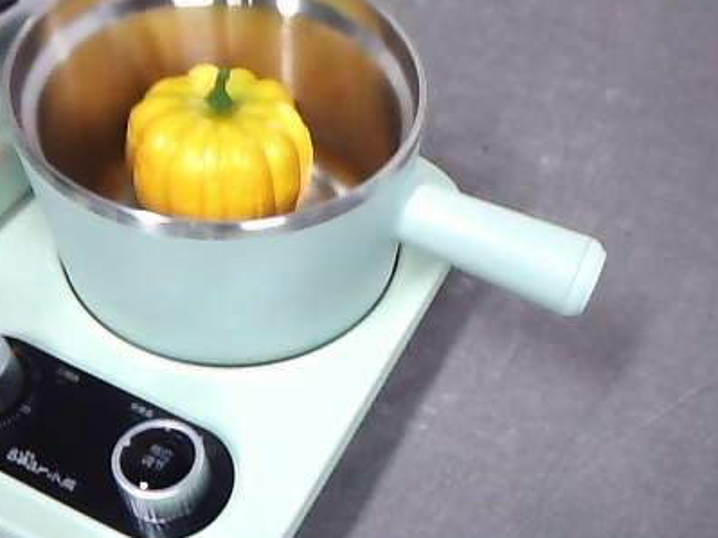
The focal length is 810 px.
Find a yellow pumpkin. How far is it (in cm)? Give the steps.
Location: (218, 148)
Opposite edges: (126, 143), (310, 143)
Size in pixels = 310 - 126 = 184 px
Actual size: about 7.8 cm
Distance from the camera = focal length * actual size / size in pixels = 810 * 7.8 / 184 = 34.3 cm
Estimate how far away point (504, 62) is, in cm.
55.7
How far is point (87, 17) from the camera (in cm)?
32.5
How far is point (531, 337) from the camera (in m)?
0.436
